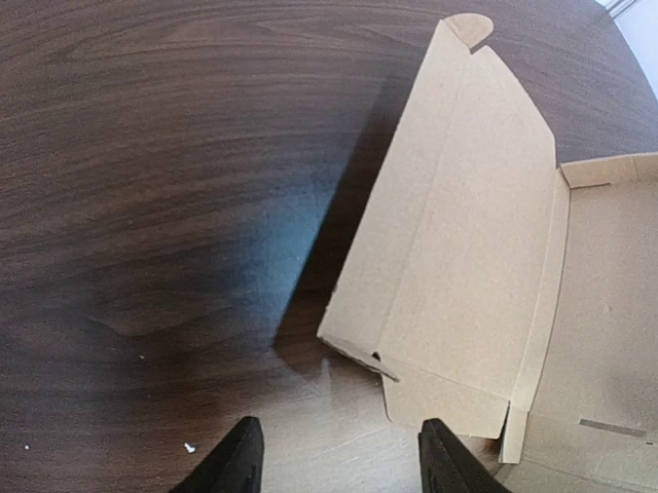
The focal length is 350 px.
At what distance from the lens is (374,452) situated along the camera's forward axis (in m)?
0.18

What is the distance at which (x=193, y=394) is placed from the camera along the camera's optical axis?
157 mm

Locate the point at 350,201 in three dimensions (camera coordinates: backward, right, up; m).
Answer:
(-0.199, 0.007, 0.032)

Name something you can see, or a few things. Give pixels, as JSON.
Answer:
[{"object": "side panel", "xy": [463, 205]}]

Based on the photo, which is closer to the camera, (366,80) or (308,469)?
(308,469)

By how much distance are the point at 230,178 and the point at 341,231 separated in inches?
2.71

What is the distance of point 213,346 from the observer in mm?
164

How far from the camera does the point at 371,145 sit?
210mm

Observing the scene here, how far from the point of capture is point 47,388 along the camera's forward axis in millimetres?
130

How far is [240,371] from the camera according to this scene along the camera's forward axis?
0.545 feet

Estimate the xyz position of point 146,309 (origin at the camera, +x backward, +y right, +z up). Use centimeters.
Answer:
(-15.6, -9.7, -2.7)

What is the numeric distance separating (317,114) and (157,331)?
0.15 metres

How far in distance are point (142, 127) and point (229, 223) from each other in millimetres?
79

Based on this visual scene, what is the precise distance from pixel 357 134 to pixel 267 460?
0.653 ft

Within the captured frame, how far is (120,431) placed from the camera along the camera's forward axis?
0.14 m

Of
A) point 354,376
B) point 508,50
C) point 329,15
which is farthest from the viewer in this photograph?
point 508,50

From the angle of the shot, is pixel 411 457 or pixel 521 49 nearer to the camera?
pixel 411 457

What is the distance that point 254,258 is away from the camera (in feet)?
0.58
